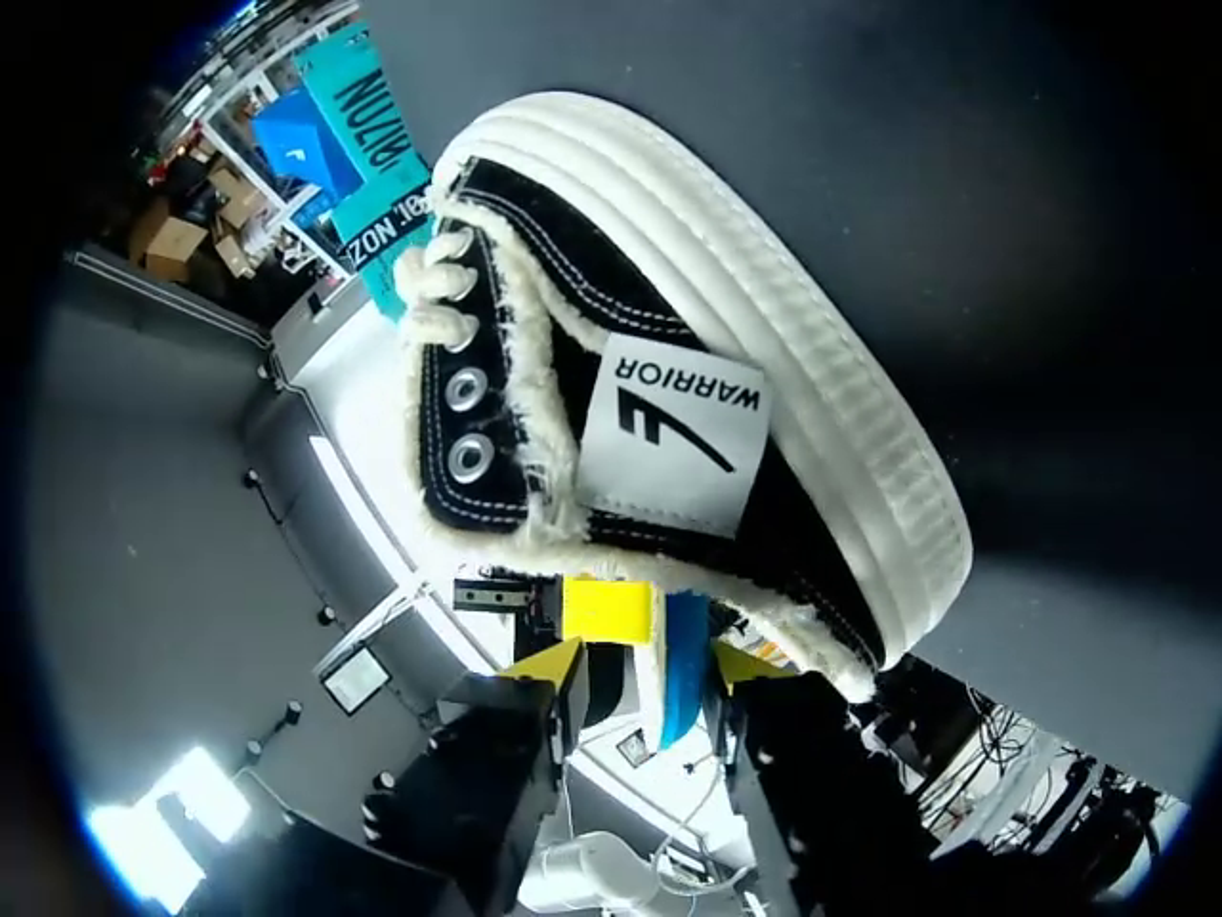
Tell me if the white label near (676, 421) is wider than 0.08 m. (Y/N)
N.
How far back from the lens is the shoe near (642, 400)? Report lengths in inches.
Around 3.2 in.
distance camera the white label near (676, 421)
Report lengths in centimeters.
Around 8.1 cm.
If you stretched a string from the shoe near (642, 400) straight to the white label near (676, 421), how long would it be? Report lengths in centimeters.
Around 0.8 cm.
